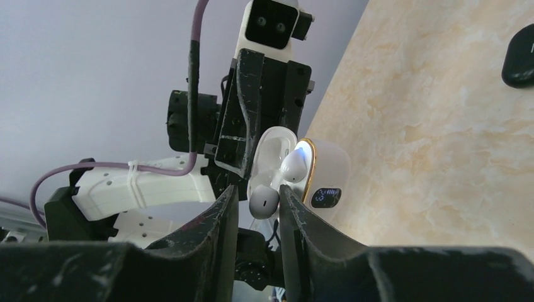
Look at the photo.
Question: The earbud near (x=262, y=202) — depth? No need to be exact. Tell me briefly.
Answer: It's about 14 cm away.

